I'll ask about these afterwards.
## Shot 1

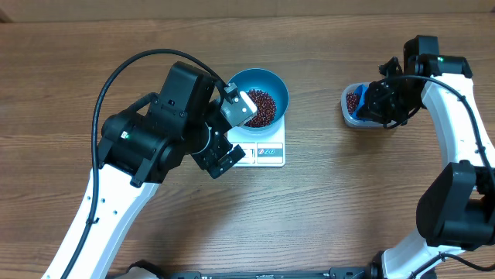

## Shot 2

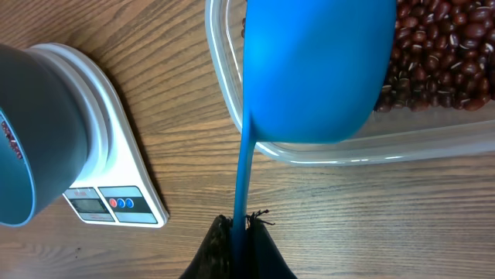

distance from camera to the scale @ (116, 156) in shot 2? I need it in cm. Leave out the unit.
26.1
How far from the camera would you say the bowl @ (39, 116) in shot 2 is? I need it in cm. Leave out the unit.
18.5
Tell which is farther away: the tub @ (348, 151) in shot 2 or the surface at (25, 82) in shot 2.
surface at (25, 82) in shot 2
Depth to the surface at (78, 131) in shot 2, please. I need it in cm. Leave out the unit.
22.1
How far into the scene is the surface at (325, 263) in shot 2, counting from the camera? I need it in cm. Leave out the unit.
24.0
